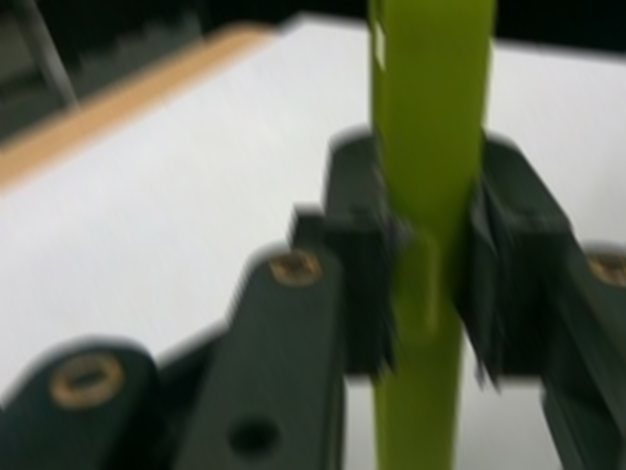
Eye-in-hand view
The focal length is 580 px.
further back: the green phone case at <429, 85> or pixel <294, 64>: Pixel <294, 64>.
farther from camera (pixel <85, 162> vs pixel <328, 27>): Pixel <328, 27>.
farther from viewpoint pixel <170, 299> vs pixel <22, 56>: Pixel <22, 56>.
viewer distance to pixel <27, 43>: 166.3 cm.
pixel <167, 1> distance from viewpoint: 245.0 cm.
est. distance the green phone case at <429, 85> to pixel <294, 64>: 44.2 cm.
